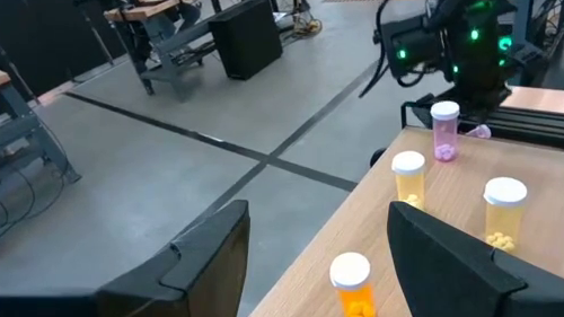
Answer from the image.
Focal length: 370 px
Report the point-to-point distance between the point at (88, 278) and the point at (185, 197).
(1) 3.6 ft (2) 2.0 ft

(2)

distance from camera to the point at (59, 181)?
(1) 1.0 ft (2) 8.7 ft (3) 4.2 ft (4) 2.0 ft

(2)

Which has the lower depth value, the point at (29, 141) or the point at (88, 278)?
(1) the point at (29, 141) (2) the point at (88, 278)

(2)

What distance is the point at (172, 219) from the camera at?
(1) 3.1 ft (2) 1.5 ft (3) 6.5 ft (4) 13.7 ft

(3)

